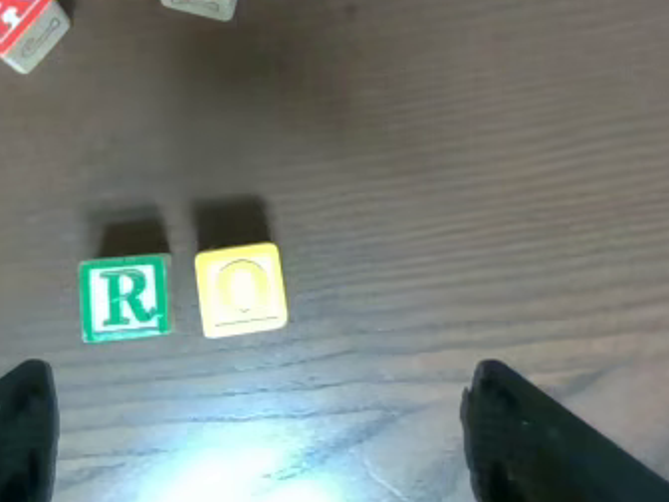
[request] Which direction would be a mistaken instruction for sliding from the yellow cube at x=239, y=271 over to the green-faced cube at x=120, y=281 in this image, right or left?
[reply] right
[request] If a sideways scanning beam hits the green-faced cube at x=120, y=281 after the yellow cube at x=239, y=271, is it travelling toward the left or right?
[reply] left
